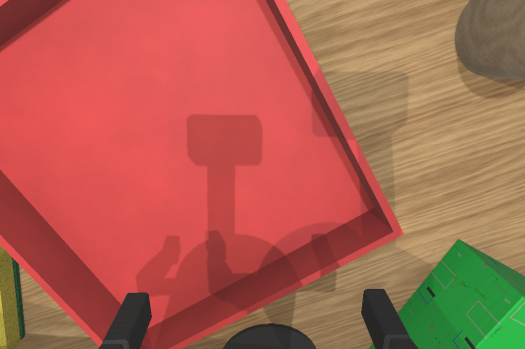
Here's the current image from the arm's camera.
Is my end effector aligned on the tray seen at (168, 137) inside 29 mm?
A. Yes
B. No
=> B
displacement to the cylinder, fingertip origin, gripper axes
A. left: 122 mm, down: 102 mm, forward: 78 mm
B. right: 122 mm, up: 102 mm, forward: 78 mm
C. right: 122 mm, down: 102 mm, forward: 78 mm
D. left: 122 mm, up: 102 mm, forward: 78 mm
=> B
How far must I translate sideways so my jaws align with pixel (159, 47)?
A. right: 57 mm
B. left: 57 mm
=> B
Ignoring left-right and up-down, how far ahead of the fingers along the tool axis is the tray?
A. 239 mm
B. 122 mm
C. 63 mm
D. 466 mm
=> B
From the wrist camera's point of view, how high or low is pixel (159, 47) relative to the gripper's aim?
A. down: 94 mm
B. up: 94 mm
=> B
